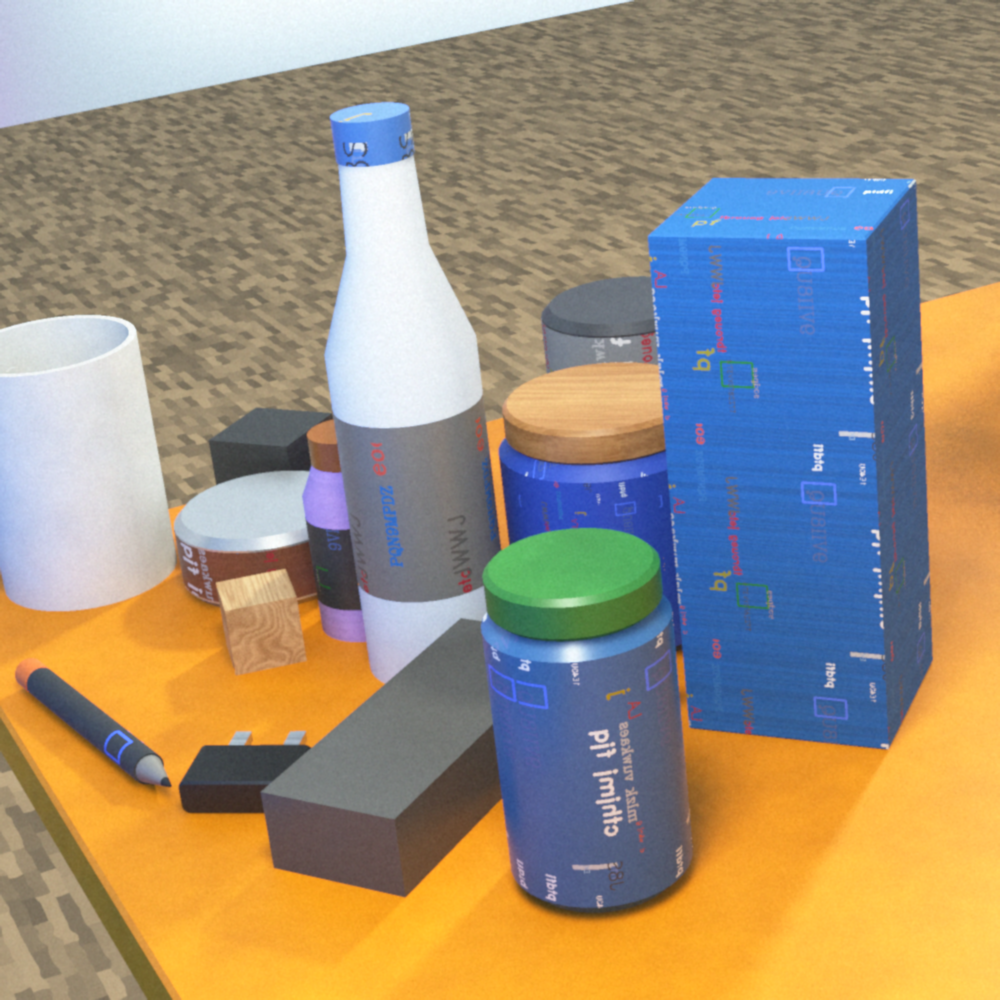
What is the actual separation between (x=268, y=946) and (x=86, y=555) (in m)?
0.305

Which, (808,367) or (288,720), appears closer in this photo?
(808,367)

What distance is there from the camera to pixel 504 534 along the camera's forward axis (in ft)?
3.378

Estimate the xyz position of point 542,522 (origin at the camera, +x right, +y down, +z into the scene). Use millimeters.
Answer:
(17, 9, 877)

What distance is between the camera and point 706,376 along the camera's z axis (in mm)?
778

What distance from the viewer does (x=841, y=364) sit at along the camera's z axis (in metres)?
0.756

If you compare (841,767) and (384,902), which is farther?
(841,767)

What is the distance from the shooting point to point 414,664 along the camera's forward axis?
84.7cm

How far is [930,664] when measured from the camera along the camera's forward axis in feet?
2.842

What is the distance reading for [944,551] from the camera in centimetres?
96.2

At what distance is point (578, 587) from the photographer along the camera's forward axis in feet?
2.277

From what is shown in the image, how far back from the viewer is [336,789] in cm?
76.6

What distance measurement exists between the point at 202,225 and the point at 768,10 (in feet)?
6.500

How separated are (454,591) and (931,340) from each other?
1.430ft

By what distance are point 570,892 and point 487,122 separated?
4.224 meters

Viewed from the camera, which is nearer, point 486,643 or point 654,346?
point 486,643

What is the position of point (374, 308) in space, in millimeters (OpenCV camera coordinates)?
(-48, -73, 839)
